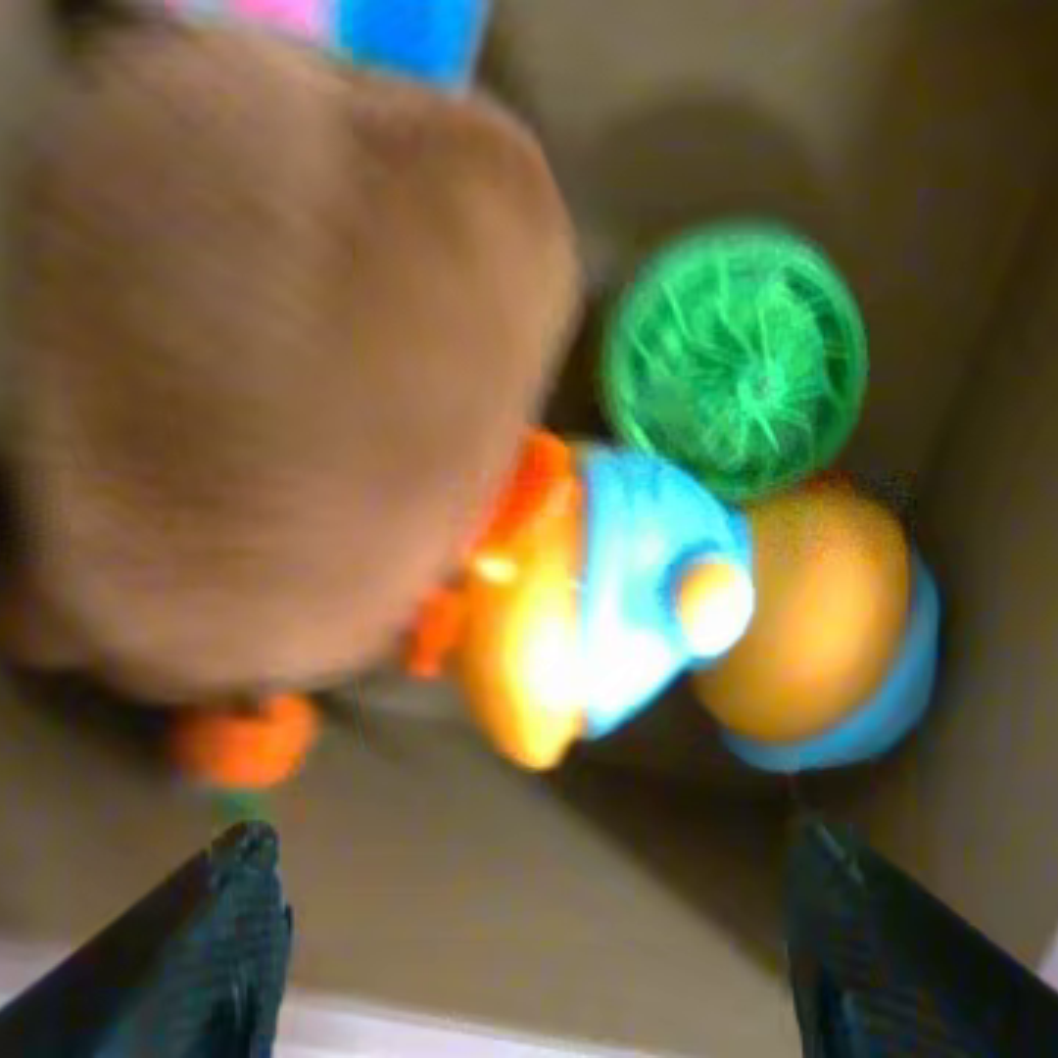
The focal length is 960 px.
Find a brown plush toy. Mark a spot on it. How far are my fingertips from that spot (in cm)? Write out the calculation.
Where the fingertips would meet: at (533, 868), depth ≈ 9.5 cm
Brown plush toy: at (301, 274), depth ≈ 10.7 cm
Forward = object depth - fingertip depth = 10.7 - 9.5 = 1.2 cm
Right of the fingertips ≈ -2.6 cm
Down from the fingertips ≈ -6.2 cm
Straight-line distance = sqrt(forward^2 + right^2 + down^2) = sqrt(1.2^2 + (-2.6)^2 + (-6.2)^2) = 6.8 cm
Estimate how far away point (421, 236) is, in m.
0.112
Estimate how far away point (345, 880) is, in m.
0.164
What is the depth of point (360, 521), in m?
0.120
